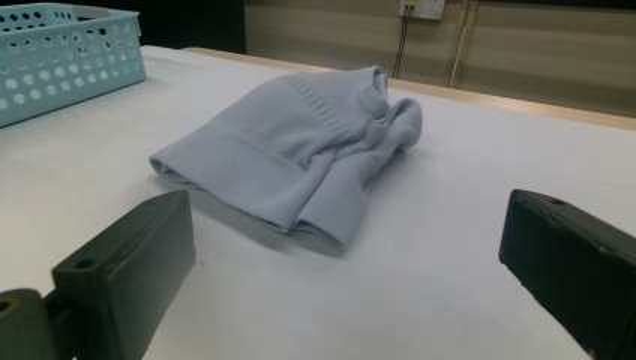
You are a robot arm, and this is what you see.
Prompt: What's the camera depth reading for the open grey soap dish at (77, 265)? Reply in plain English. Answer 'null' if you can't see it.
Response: null

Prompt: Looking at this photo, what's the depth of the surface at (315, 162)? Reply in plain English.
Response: About 22.3 centimeters from the camera.

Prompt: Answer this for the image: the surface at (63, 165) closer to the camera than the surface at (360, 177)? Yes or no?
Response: No.

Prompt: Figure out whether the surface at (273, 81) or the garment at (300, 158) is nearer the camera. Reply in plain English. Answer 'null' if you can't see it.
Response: The garment at (300, 158) is nearer.

